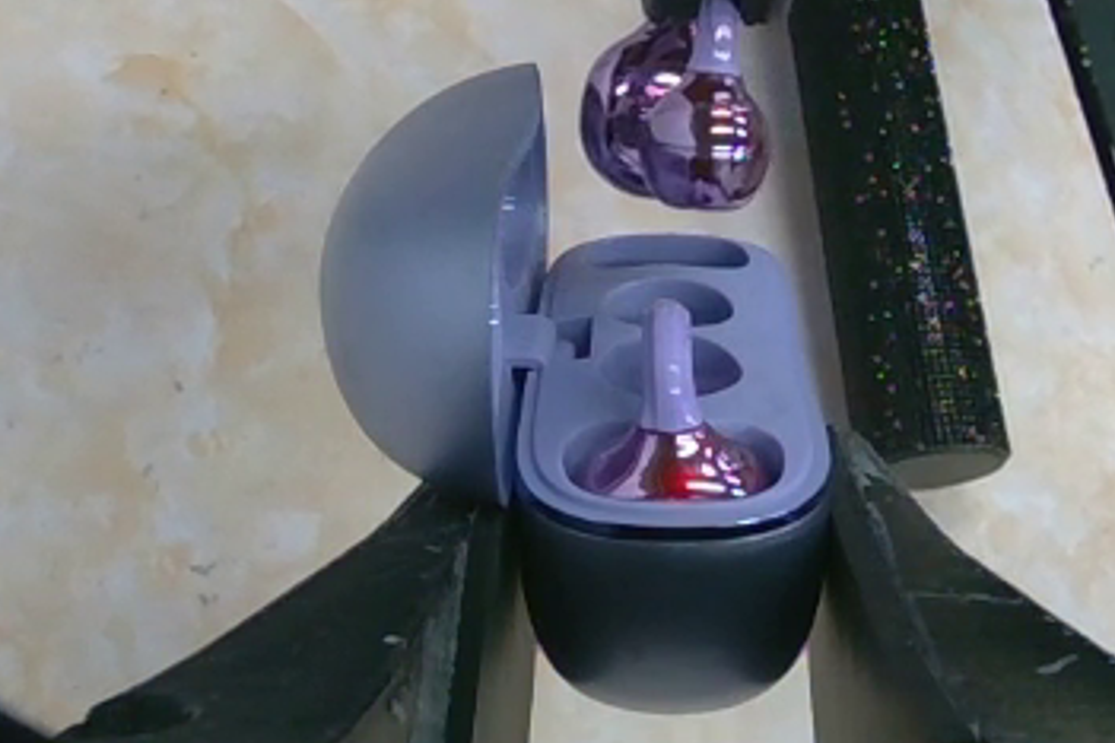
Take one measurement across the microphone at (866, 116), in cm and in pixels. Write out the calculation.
Real size ≈ 3.8 cm
Edges: (805, 127), (943, 104)
Size in the image = √((943 − 805)² + (127 − 104)²) = 140 px
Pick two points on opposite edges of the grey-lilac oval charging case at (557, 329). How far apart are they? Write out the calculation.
Real size ≈ 6.1 cm
Edges: (395, 129), (805, 635)
Size in the image = √((805 − 395)² + (635 − 129)²) = 651 px
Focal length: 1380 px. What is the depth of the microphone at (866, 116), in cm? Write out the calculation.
Depth = focal length × real size ÷ size in the image = 1380 × 3.8 ÷ 140 = 37.5 cm
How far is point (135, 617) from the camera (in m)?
0.313
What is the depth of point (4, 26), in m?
0.372
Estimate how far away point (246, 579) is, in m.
0.322
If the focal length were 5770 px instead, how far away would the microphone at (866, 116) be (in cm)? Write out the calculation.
Depth = focal length × real size ÷ size in the image = 5770 × 3.8 ÷ 140 = 156.6 cm
